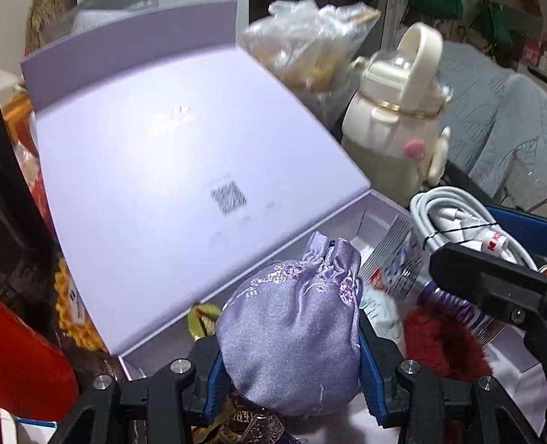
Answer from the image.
[INFO] the spot at <161, 121> depth: 18.7 cm
[INFO] the spot at <319, 225> depth: 18.8 cm
[INFO] the spot at <454, 359> depth: 12.2 cm
[INFO] the spot at <305, 105> depth: 31.1 cm
[INFO] the spot at <295, 387> depth: 7.7 cm
[INFO] the spot at <438, 134> depth: 21.4 cm
